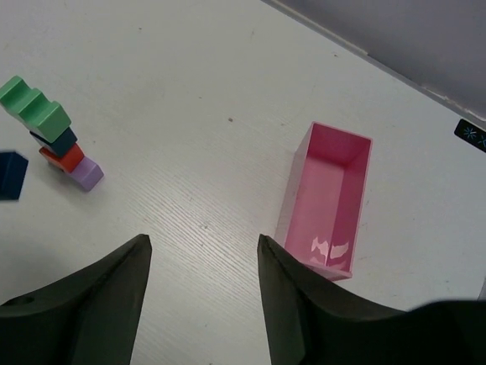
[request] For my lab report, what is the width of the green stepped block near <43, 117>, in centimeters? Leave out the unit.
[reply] 3.3
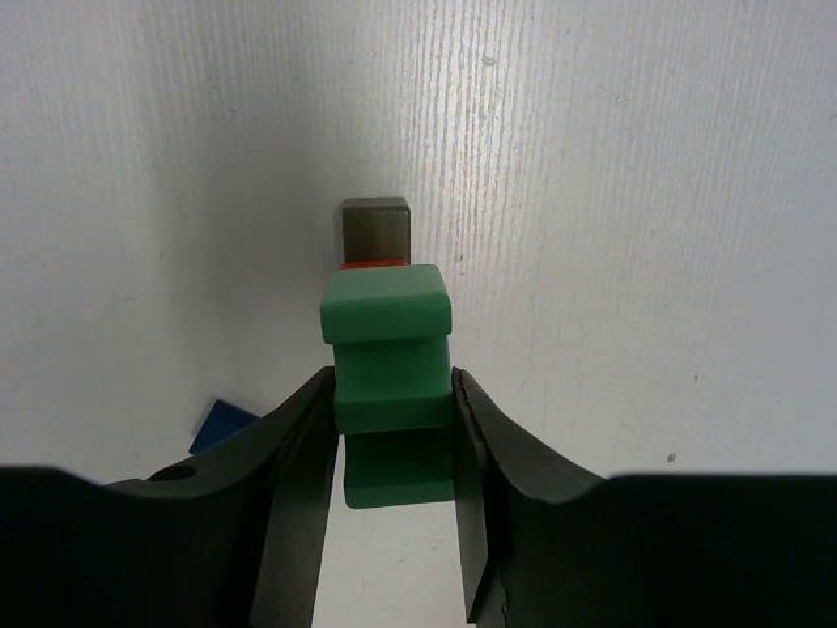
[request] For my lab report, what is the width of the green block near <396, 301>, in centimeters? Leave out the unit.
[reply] 3.0
